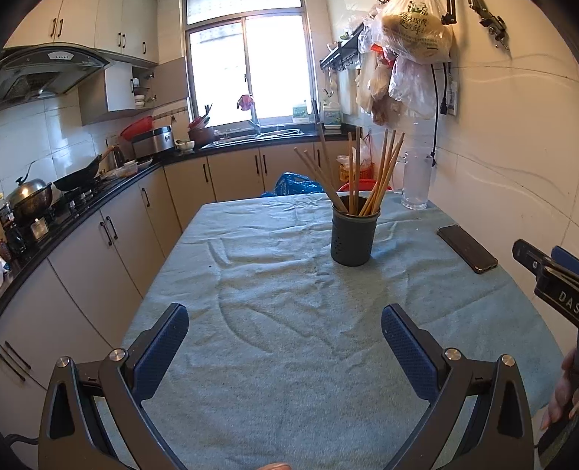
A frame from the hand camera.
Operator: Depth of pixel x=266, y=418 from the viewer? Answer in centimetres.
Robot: about 17.7 cm
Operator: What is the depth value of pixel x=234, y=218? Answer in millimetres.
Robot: about 576 mm
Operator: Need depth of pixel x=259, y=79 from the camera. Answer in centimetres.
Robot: about 170.1 cm
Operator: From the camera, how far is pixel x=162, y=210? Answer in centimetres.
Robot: about 141.5 cm
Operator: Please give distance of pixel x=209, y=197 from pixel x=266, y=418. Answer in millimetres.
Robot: about 1588 mm
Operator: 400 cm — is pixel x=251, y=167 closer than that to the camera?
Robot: yep
